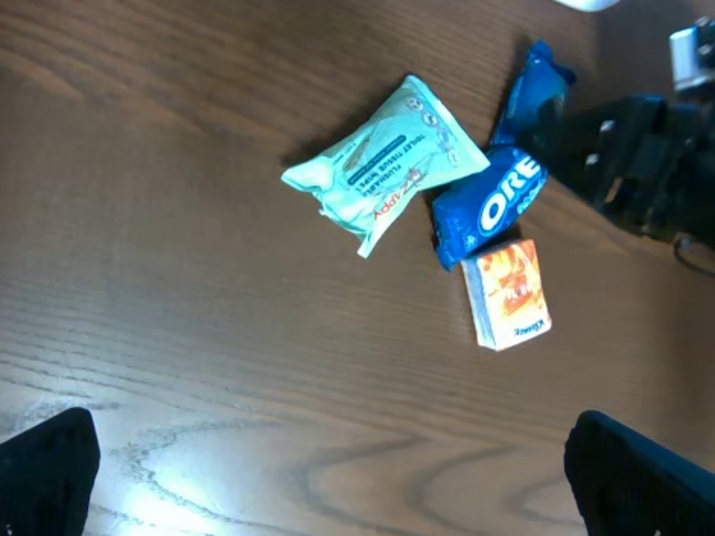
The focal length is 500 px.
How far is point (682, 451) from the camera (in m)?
0.46
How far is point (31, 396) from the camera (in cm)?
29.9
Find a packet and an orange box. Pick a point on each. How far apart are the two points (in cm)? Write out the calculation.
Packet: pixel (411, 149), depth ≈ 31.9 cm
Orange box: pixel (502, 276), depth ≈ 36.1 cm
Offset in the image plane ≈ 11.1 cm
Depth offset = 36.1 - 31.9 = 4.2 cm
Total distance = sqrt(offset in the image plane^2 + depth offset^2) = sqrt(11.1^2 + 4.2^2) = 11.9 cm
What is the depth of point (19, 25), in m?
0.29
